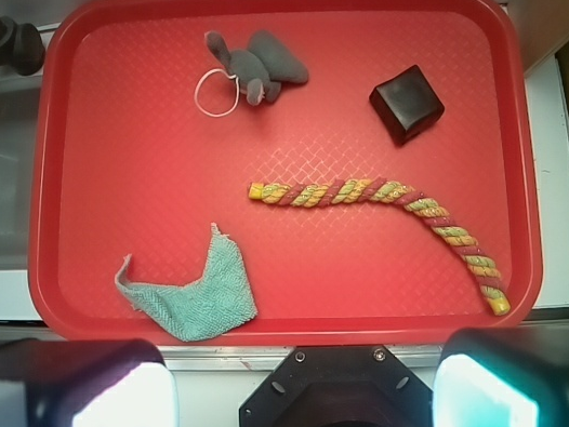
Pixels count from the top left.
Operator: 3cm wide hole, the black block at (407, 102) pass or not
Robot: no
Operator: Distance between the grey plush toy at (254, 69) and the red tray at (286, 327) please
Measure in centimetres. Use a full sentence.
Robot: The direct distance between the grey plush toy at (254, 69) and the red tray at (286, 327) works out to 21.1cm.
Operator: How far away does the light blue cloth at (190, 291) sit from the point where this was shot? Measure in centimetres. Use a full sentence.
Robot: In this image, the depth of the light blue cloth at (190, 291) is roughly 29.0cm.
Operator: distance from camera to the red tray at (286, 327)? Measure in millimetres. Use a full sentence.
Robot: The distance from the camera to the red tray at (286, 327) is 292mm.
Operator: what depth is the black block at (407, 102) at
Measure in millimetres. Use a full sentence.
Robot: The z-distance from the camera to the black block at (407, 102) is 292mm.
